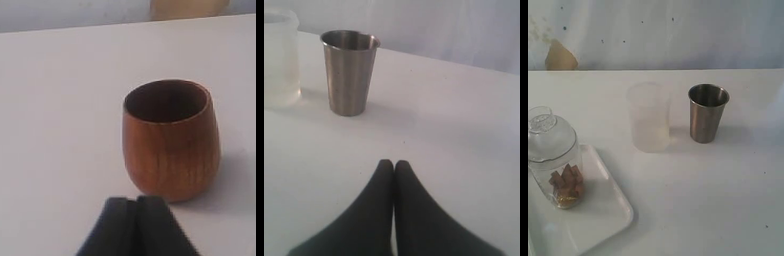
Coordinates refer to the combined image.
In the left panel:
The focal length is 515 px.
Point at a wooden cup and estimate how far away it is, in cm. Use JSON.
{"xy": [170, 138], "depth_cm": 35.9}
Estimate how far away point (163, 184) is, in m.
0.375
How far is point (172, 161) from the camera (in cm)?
36.5
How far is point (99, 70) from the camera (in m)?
0.613
